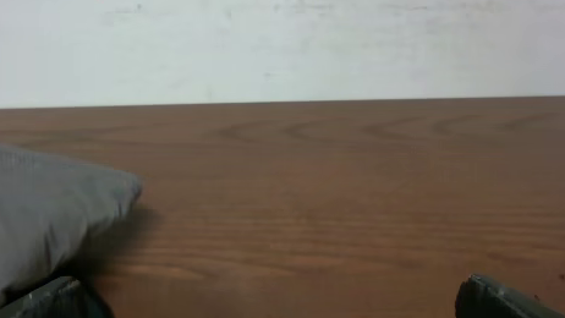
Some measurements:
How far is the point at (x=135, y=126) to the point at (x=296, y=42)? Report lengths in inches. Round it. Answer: 10 in
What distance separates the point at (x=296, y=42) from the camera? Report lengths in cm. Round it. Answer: 57 cm
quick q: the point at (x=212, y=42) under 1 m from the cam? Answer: yep
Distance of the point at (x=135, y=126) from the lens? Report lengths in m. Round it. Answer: 0.54 m
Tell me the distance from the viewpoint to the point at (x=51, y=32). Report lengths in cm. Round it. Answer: 54 cm
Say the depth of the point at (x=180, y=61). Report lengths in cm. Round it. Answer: 57 cm
